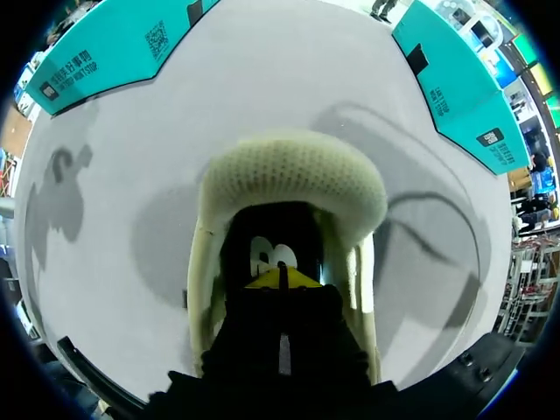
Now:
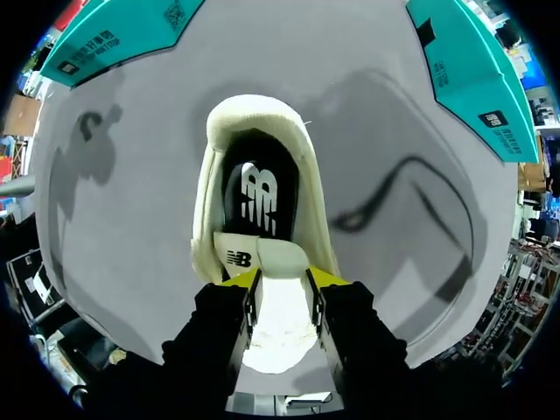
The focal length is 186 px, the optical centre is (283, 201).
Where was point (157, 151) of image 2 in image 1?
[130, 206]
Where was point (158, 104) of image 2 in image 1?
[133, 147]
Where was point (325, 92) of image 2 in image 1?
[324, 136]
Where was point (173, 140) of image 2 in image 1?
[148, 193]
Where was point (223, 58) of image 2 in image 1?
[207, 95]
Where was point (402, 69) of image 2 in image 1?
[398, 104]
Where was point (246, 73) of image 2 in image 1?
[233, 114]
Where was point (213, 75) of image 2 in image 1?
[195, 116]
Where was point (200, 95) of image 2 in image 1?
[180, 140]
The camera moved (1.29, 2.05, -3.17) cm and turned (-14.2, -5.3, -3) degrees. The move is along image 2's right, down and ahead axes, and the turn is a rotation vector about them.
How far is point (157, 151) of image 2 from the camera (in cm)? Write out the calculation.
In image 1: (130, 206)
Lens distortion: too large to triangulate
Depth ~ 17.7 cm
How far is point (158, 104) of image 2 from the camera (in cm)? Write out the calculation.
In image 1: (133, 147)
Lens distortion: too large to triangulate
Depth ~ 17.0 cm
